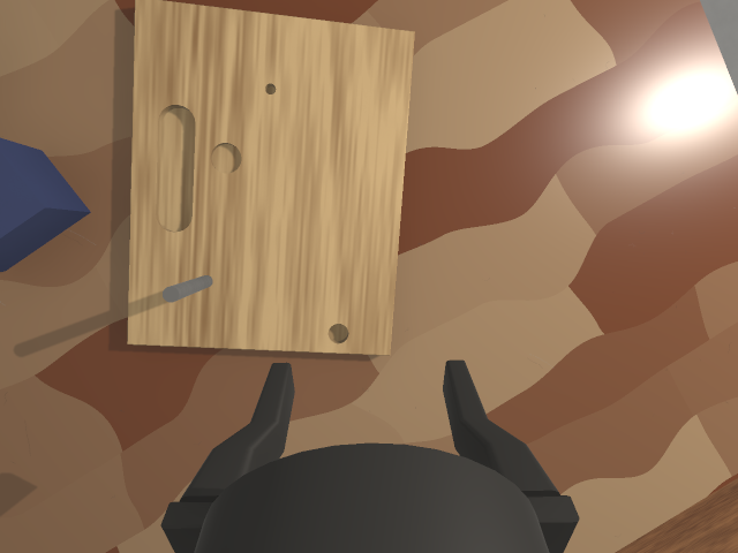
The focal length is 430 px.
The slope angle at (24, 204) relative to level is 0°.
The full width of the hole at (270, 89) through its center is 0.006 m.
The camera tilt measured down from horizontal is 82°.
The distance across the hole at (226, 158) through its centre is 0.018 m.
